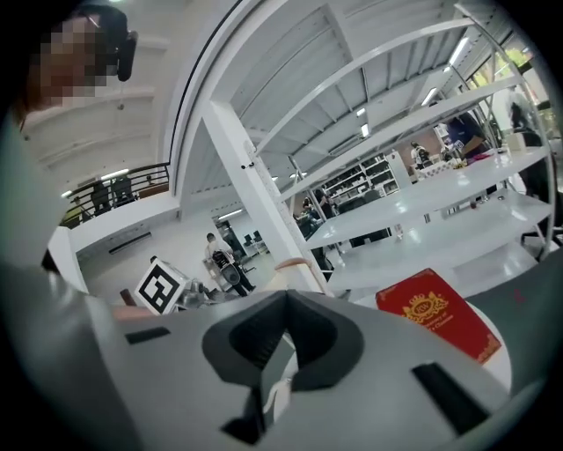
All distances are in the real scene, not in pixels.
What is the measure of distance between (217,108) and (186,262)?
12.203 ft

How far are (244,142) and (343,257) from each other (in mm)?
1483

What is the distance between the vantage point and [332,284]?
3.338 ft

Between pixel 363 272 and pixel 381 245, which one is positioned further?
pixel 381 245

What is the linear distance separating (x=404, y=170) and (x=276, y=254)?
18.833 ft

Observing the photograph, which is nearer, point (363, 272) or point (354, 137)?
point (363, 272)

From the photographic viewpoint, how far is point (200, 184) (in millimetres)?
2703

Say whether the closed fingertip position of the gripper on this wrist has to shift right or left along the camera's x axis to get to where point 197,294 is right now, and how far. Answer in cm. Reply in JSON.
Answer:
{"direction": "left", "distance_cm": 13.7}

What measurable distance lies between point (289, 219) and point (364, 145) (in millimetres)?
710

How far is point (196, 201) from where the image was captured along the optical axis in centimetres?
291.3

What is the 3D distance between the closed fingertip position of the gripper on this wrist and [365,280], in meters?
0.998

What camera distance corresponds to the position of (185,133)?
1.308 metres

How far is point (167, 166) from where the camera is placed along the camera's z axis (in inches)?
100.76

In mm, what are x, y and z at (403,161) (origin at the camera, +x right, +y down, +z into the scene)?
(4425, -2346, 3776)

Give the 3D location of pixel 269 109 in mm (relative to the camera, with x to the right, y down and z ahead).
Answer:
(-262, -1780, 1691)

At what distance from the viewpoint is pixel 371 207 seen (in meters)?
1.002

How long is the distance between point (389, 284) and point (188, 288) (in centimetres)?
103.3

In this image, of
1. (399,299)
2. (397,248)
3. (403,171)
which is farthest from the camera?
(403,171)

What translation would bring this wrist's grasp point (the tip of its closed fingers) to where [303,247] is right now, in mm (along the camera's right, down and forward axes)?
(149, 137, 949)

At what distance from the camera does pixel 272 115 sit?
6.099ft

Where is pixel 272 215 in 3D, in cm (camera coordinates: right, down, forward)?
(-10.5, -6.2, 98.4)

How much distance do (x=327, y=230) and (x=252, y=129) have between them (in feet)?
6.920

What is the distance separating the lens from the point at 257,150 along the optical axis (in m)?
0.922

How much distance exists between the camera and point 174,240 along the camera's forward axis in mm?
3021

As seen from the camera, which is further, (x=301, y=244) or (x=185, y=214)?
(x=185, y=214)

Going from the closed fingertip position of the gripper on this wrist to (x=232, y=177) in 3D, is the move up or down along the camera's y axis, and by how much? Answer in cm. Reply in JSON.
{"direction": "up", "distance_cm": 44.5}

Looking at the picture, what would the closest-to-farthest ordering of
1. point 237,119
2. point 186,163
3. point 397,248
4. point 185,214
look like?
point 397,248 → point 237,119 → point 186,163 → point 185,214
